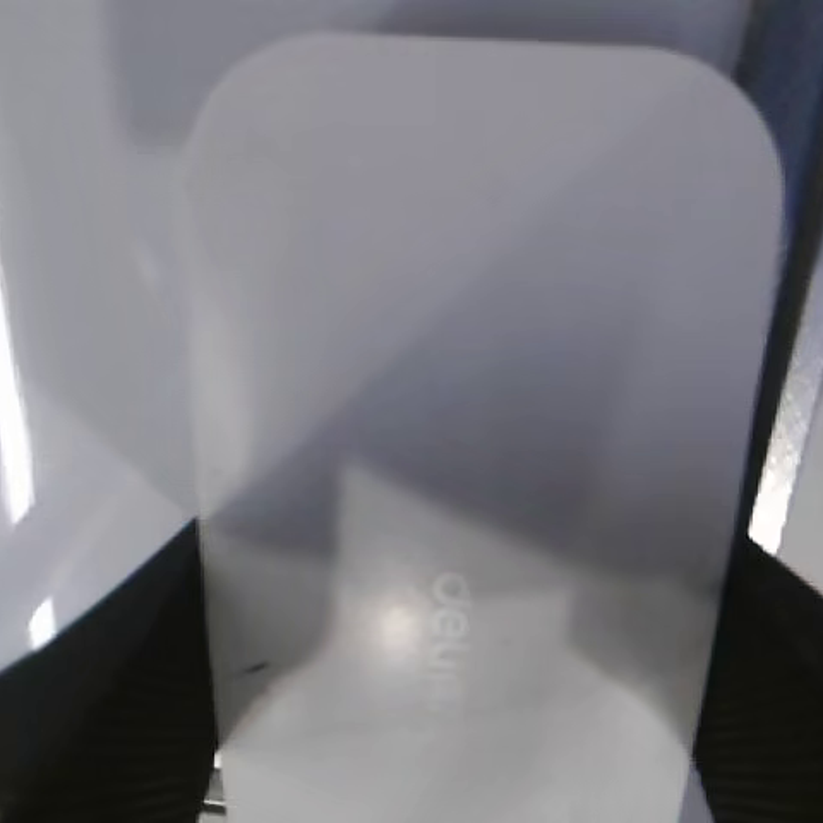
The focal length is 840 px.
Q1. lateral/vertical alignment correction for the eraser seen at [474, 431]
A rough figure will do. Spell it out.
A1. right by zero centimetres, up by three centimetres

